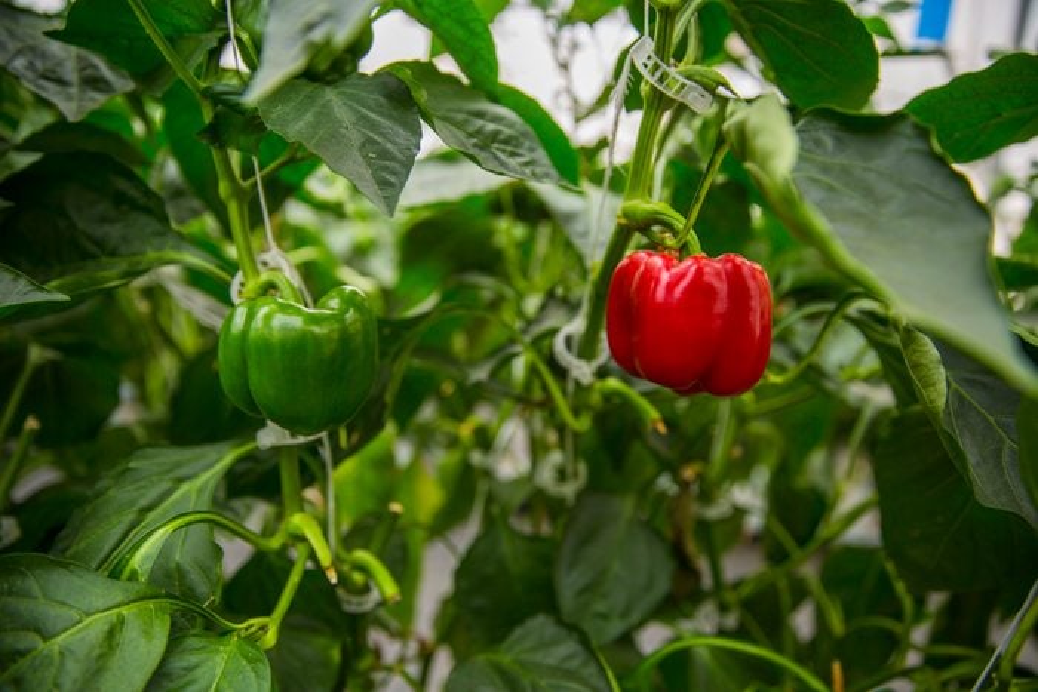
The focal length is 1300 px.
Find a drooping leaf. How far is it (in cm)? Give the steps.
Position in the image: (151, 507)
Edge pixels: (61, 554), (239, 455)
Size in the image = sqrt((239 - 61)^2 + (554 - 455)^2) = 204 px
Actual size ≈ 10.6 cm
Depth = focal length * actual size / size in the image = 1300 * 10.6 / 204 = 67.5 cm
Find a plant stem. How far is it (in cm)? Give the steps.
Position in the image: (286, 594)
Edge pixels: (266, 648), (307, 543)
Size in the image = sqrt((307 - 266)^2 + (648 - 543)^2) = 113 px
Actual size ≈ 5.7 cm
Depth = focal length * actual size / size in the image = 1300 * 5.7 / 113 = 65.6 cm
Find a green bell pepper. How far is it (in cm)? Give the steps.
Position in the image: (300, 359)
Edge pixels: (220, 366), (377, 351)
Size in the image = sqrt((377 - 220)^2 + (366 - 351)^2) = 158 px
Actual size ≈ 7.7 cm
Depth = focal length * actual size / size in the image = 1300 * 7.7 / 158 = 63.4 cm
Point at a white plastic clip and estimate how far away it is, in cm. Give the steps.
Position in the image: (668, 77)
Edge pixels: (632, 46), (706, 110)
Size in the image = sqrt((706 - 632)^2 + (110 - 46)^2) = 98 px
Actual size ≈ 4.7 cm
Depth = focal length * actual size / size in the image = 1300 * 4.7 / 98 = 62.3 cm
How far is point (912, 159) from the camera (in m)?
0.526
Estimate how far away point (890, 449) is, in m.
0.745
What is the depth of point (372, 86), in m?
0.614
